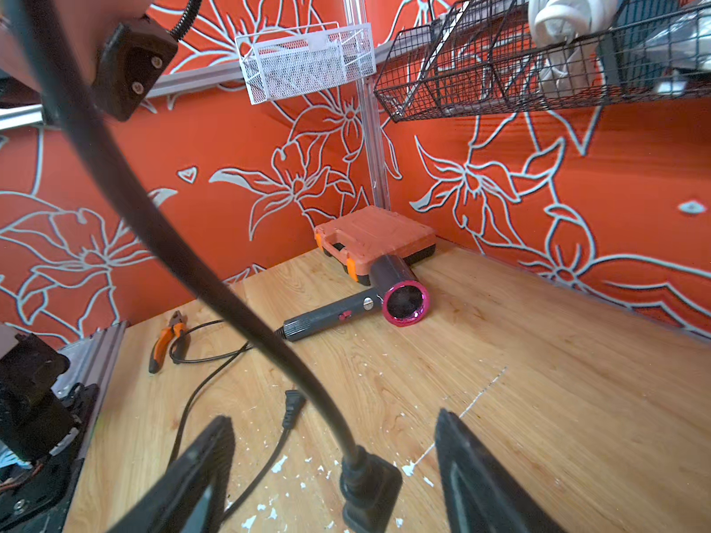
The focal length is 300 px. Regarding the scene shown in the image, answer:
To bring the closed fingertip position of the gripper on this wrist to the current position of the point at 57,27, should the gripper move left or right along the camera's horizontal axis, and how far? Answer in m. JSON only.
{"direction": "left", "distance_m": 0.036}

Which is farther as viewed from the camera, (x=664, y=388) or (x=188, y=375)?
(x=188, y=375)

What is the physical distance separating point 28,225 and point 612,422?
3.106ft

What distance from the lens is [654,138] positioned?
0.374 meters

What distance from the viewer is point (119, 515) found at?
1.018 ft

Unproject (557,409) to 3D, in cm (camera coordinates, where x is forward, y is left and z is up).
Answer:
(33.4, -21.2, -14.1)

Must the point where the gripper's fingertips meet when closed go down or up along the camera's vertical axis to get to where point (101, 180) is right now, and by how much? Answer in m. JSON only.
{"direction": "up", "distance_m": 0.062}

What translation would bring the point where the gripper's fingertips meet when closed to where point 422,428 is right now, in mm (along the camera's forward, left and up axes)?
(243, -79, -118)

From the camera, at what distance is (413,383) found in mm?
391

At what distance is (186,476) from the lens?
2.65 inches

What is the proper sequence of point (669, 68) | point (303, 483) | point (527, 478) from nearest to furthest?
point (669, 68) → point (527, 478) → point (303, 483)

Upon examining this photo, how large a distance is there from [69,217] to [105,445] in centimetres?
44.0

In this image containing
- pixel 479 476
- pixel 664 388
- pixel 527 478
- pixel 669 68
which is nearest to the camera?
pixel 479 476

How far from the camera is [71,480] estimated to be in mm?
355

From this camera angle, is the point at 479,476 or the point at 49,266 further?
the point at 49,266

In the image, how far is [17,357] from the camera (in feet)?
1.118

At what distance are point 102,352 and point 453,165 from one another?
81.2 centimetres

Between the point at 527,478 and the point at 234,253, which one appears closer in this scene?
the point at 527,478

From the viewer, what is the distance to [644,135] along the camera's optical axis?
38.0 cm

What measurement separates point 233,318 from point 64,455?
20.74 inches

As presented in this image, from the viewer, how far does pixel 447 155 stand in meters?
0.654

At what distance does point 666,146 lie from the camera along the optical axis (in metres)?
0.368

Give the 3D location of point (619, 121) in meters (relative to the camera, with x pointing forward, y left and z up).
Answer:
(0.394, -0.330, 0.170)

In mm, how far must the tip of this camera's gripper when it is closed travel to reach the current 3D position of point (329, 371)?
352

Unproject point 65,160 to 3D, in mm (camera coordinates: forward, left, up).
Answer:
(537, 564, 193)

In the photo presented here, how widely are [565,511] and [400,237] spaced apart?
0.450m

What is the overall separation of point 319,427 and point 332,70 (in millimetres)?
622
